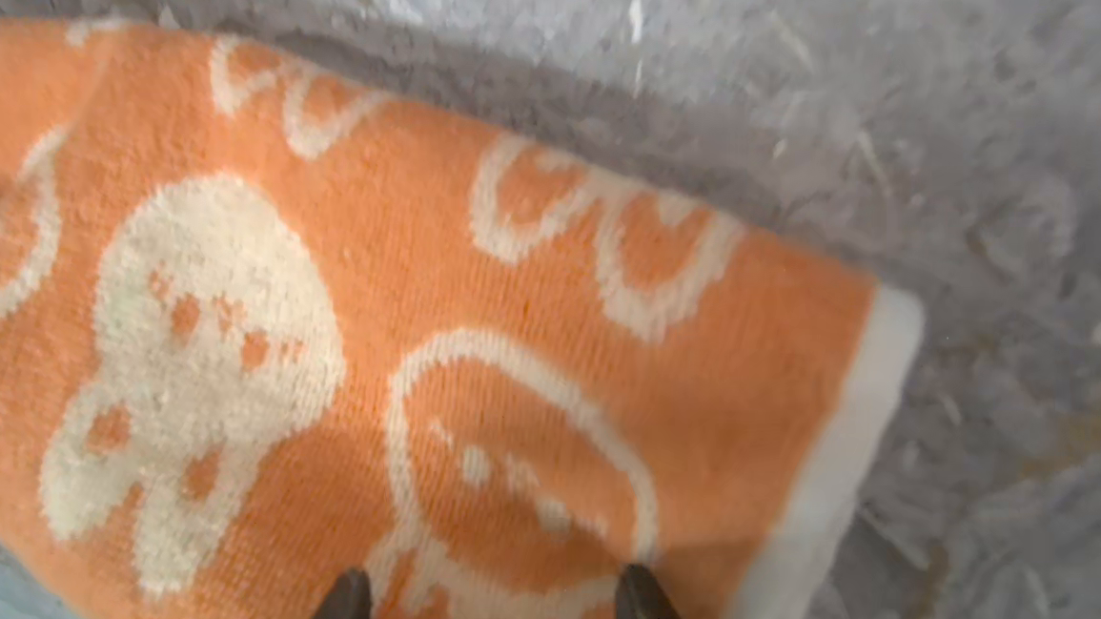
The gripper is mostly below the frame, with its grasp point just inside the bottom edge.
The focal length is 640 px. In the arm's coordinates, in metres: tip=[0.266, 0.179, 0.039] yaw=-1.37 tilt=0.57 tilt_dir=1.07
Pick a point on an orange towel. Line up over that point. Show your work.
Orange towel: at (315, 322)
Where the gripper would land: (489, 603)
Error right in the picture ≈ -0.037 m
Error up in the picture ≈ 0.035 m
Picture right, in the arm's axes = (cos(yaw), sin(yaw)) = (cos(-1.37), sin(-1.37)) = (0.199, -0.980)
Picture up, in the arm's axes = (-sin(yaw), cos(yaw)) = (0.980, 0.199)
Move = error right · picture right + error up · picture up = -0.037 · (0.199, -0.980) + 0.035 · (0.980, 0.199) = (0.027, 0.043) m
Goal = tip + move = (0.266, 0.179) + (0.027, 0.043) = (0.293, 0.222) m
Length of the move = √(0.027² + 0.043²) = 0.051 m
Lined up to begin with (within 0.02 m)? 0.051 ≥ 0.02, so no
